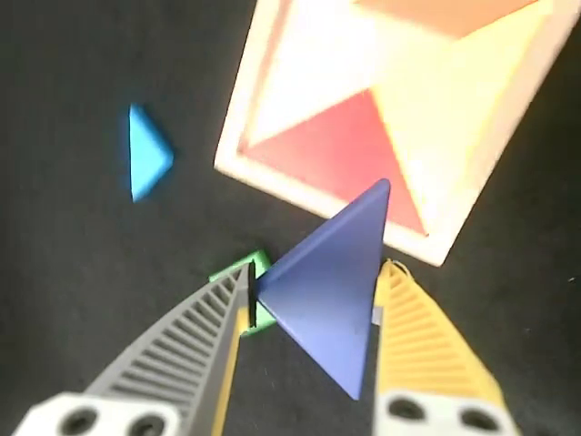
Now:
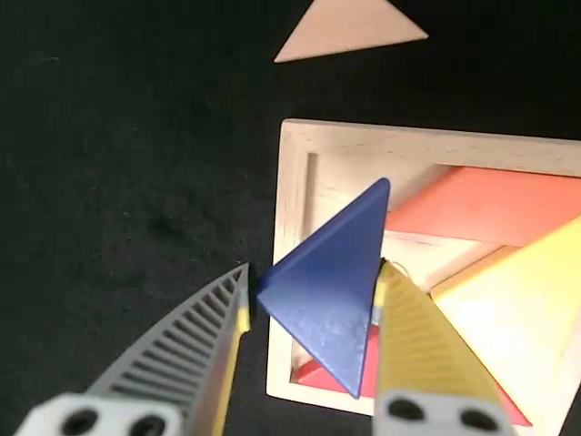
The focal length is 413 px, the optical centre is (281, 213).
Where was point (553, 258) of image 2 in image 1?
[481, 62]
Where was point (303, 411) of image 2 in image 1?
[246, 199]
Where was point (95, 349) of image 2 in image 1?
[100, 109]
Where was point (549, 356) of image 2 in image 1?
[460, 165]
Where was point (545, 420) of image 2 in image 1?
[445, 236]
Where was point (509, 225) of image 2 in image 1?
[451, 21]
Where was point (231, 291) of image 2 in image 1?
on the gripper
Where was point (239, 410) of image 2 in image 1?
[196, 190]
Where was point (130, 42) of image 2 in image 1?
out of view
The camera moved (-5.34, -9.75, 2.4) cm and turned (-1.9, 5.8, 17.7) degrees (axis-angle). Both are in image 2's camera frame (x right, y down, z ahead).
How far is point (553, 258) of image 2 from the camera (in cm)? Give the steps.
Match in image 1: (481, 62)
Lens distortion: small
Without the rotation = (481, 62) rotated by (1.9, -5.8, -17.7) degrees = (380, 6)
Disparity in y = 6 - 258 = -252 px
Pixels from centre = 6 - 213 = -207 px
Depth = (focal length * move down - pixels from centre * move ahead) / disparity = (413 * (-9.75) - (-207) * 2.4) / (-252) = (-4026.75 - (-496.8)) / (-252) = -3529.95 / (-252) = 14.0 cm
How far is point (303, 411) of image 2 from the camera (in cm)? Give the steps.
Match in image 1: (246, 199)
Lens distortion: small
Without the rotation = (246, 199) rotated by (1.9, -5.8, -17.7) degrees = (199, 203)
Disparity in y = 203 - 411 = -208 px
Pixels from centre = 203 - 213 = -10 px
Depth = (focal length * move down - pixels from centre * move ahead) / disparity = (413 * (-9.75) - (-10) * 2.4) / (-208) = (-4026.75 - (-24)) / (-208) = -4002.75 / (-208) = 19.2 cm
